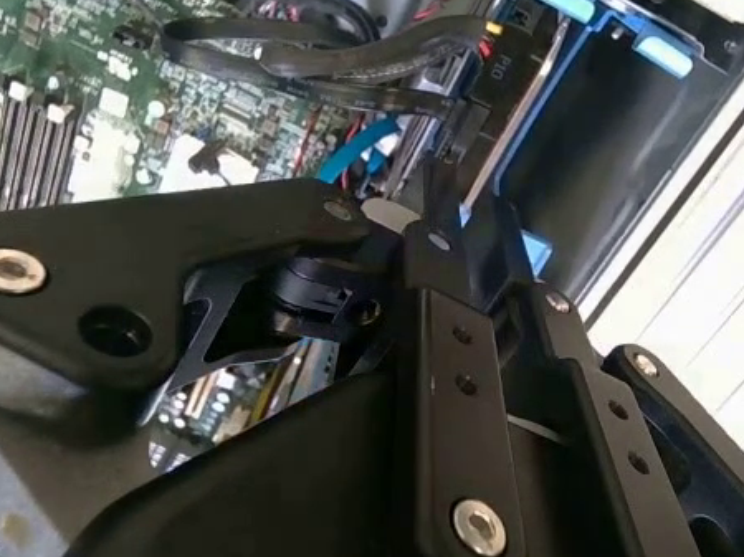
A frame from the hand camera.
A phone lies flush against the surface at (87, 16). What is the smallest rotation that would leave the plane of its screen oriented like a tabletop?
3°
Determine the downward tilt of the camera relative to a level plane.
57°
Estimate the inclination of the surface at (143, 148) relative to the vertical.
89°
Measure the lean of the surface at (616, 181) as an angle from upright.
1°
